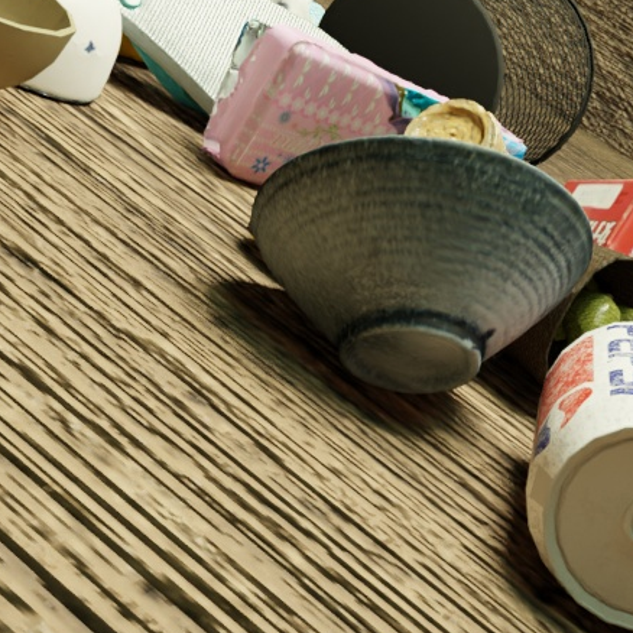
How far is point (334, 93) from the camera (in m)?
0.74
